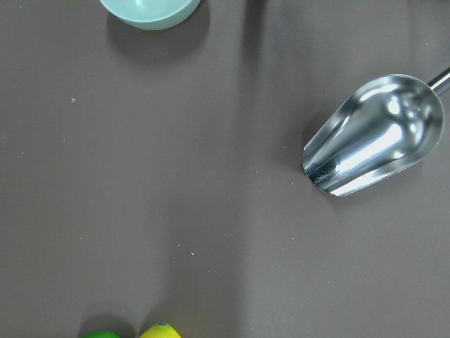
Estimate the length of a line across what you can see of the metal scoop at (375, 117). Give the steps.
Actual size ≈ 9.7 cm
Opposite edges: (360, 87), (402, 170)
Size in pixels = sqrt((402 - 360)^2 + (170 - 87)^2) = 93 px
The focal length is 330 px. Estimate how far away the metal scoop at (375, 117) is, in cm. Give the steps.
Depth = focal length * actual size / size in pixels = 330 * 9.7 / 93 = 34.4 cm
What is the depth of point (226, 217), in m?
0.385
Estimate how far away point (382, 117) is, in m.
0.348
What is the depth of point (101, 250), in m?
0.400
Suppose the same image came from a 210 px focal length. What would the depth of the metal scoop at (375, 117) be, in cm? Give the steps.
Depth = focal length * actual size / size in pixels = 210 * 9.7 / 93 = 21.9 cm
